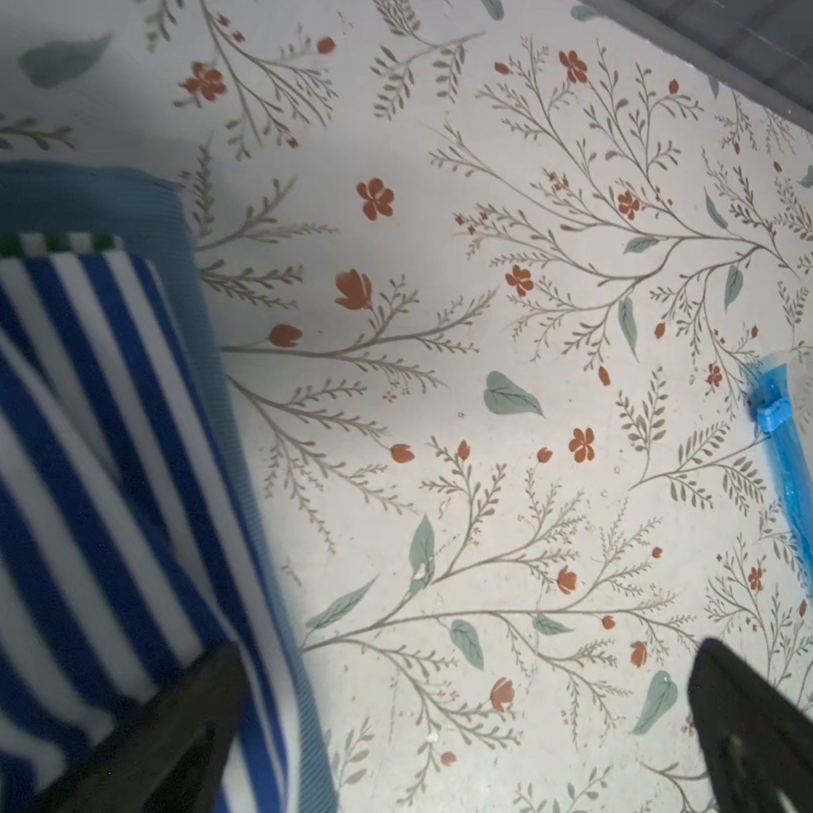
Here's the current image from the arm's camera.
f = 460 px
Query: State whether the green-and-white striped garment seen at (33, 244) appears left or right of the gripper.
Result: Left
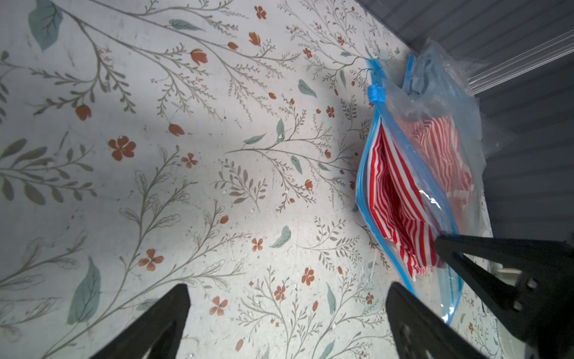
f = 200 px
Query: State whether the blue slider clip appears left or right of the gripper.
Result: Right
